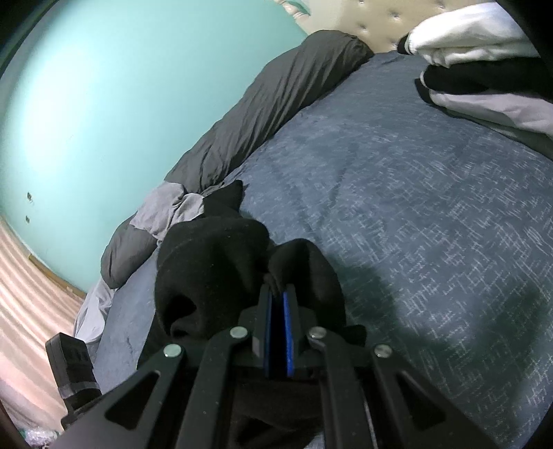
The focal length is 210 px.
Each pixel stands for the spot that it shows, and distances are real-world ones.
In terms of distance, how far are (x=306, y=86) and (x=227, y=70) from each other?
513mm

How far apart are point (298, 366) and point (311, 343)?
1.3 cm

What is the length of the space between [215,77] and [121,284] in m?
1.277

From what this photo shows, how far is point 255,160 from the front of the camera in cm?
68.2

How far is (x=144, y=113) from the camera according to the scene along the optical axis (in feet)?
2.769

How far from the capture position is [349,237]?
0.236 m

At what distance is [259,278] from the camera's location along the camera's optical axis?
4.97 inches

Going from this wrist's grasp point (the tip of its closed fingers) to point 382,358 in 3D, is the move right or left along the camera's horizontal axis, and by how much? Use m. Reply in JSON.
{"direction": "right", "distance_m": 0.037}

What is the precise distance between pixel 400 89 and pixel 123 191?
4.675 feet

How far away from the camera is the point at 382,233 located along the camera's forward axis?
207 mm

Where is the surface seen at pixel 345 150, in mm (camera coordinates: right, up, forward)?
(127, 156, 349)

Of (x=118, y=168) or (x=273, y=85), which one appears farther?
(x=118, y=168)

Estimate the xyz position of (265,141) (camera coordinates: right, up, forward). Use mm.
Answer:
(-37, 347, 721)

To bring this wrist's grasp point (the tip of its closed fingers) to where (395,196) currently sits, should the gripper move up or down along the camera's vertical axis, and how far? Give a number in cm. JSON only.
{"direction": "up", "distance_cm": 8.4}

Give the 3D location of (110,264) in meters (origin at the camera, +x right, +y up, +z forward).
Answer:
(-0.979, -0.165, 0.965)

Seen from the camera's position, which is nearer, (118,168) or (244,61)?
(244,61)

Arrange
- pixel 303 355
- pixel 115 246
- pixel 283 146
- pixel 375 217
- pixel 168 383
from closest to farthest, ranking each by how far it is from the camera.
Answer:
pixel 168 383
pixel 303 355
pixel 375 217
pixel 283 146
pixel 115 246

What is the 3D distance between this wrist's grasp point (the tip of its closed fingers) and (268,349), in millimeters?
57

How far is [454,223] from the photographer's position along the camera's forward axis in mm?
144

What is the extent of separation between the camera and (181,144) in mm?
990

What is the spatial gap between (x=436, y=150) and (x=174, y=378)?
321 mm

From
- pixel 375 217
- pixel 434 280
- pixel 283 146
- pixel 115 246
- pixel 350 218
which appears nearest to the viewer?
pixel 434 280

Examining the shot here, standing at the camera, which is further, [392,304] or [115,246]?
[115,246]

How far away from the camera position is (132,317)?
60.1 cm

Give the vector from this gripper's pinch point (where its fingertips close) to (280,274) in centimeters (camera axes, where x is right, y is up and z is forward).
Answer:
(0.2, 1.4, -0.7)

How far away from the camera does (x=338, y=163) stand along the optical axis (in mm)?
341

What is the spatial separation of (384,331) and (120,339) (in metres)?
0.870
